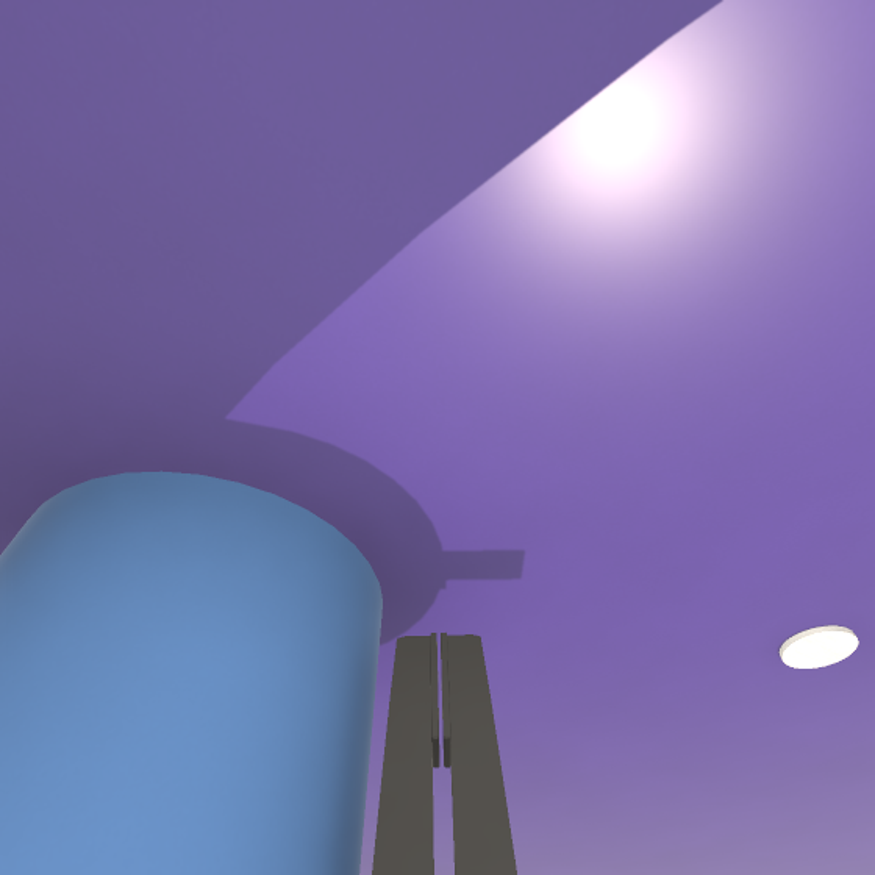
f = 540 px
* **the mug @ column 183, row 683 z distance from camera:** 8.4 cm.
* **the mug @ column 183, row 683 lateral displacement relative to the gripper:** Left by 4.0 cm.
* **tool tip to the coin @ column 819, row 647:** 11.5 cm.
